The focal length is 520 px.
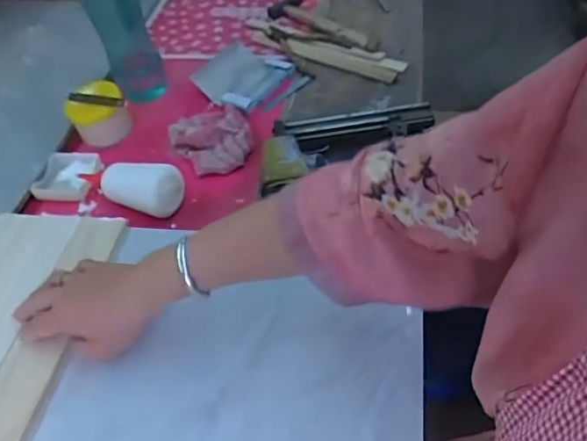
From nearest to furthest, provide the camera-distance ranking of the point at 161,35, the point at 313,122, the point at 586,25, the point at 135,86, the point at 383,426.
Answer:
1. the point at 383,426
2. the point at 313,122
3. the point at 135,86
4. the point at 161,35
5. the point at 586,25

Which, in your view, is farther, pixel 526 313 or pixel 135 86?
pixel 135 86

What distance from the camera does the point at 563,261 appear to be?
245 millimetres

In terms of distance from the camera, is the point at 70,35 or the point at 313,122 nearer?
the point at 313,122

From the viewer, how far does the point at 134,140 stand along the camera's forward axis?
0.761 meters

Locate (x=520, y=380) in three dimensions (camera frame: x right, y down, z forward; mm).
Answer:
(131, 92, 294)

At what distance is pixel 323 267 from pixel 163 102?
0.489m

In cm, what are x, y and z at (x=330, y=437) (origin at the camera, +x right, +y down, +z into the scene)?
(3.2, 19.0, 45.2)

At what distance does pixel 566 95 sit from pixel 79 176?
63.0cm

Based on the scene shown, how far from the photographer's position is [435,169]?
0.308m

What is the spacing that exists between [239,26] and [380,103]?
0.358 metres

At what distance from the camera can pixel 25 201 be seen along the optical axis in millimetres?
708

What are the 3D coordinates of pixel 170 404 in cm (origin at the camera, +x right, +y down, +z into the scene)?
(-11.2, 16.7, 47.2)

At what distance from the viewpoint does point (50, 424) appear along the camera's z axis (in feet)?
1.515

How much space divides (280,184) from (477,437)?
33.9cm

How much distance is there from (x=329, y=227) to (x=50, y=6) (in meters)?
0.944

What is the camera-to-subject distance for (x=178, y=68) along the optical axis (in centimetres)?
90.6

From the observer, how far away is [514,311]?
0.933 ft

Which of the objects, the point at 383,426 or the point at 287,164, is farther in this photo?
the point at 287,164

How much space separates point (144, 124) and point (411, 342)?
0.508 meters

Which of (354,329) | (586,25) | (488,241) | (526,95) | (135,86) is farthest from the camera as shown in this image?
(586,25)

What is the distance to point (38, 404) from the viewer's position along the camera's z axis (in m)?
0.474

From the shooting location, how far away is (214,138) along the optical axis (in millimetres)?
715
